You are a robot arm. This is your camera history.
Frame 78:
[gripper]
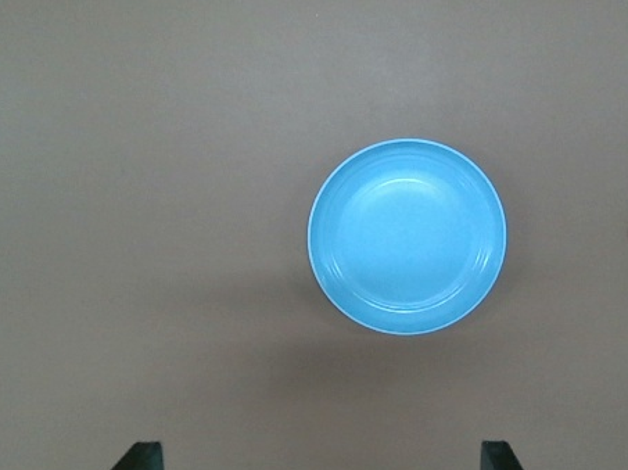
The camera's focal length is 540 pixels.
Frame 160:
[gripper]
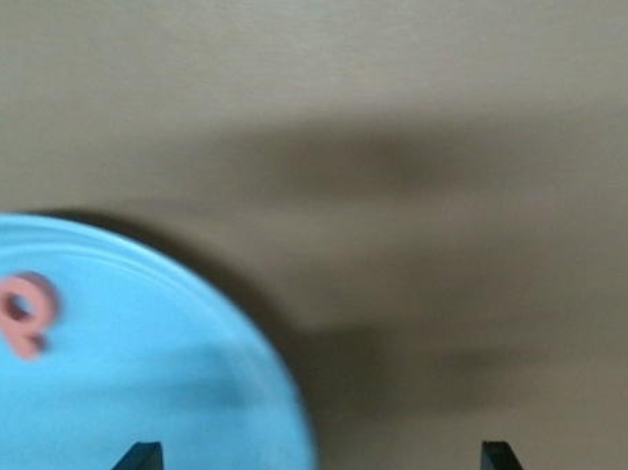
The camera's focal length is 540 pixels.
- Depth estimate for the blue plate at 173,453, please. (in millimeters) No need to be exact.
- 227 mm.
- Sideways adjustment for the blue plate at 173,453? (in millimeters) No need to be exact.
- Left by 68 mm.
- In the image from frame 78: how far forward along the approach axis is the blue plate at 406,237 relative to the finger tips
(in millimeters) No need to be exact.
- 394 mm.
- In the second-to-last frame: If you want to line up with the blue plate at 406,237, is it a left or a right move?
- Right.
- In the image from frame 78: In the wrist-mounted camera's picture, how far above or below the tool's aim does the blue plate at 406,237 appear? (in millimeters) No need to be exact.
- Up by 40 mm.
